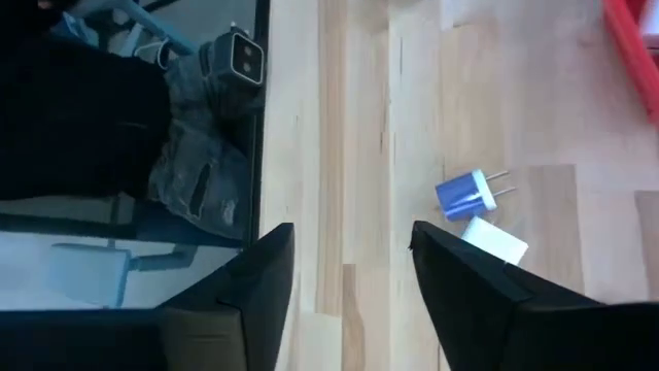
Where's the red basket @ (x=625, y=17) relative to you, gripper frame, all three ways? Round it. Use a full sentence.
Measured from the fingertips in the gripper frame, the red basket @ (x=625, y=17) lies 0.16 m right, 0.08 m up and 0.11 m forward.

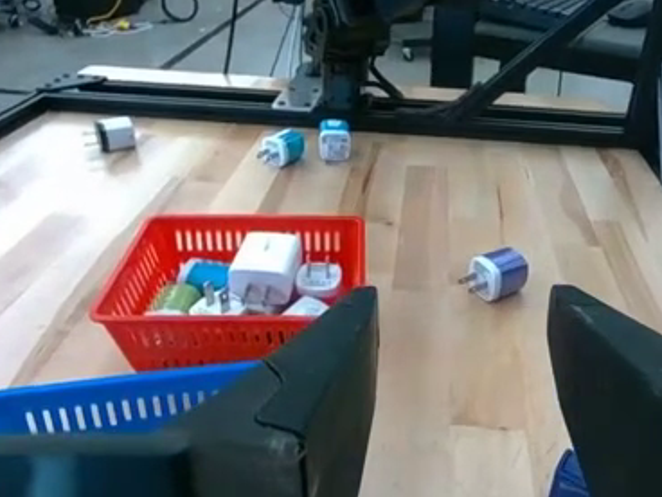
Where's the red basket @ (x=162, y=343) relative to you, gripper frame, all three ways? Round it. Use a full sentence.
Measured from the fingertips in the gripper frame, the red basket @ (x=162, y=343) lies 0.16 m left, 0.13 m down and 0.19 m forward.

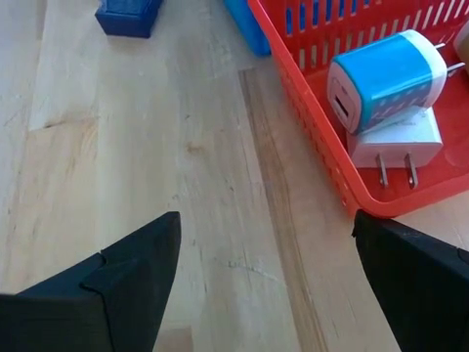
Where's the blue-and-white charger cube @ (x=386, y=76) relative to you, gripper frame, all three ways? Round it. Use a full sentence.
Measured from the fingertips in the gripper frame, the blue-and-white charger cube @ (x=386, y=76) lies 0.04 m right, 0.05 m up and 0.03 m forward.

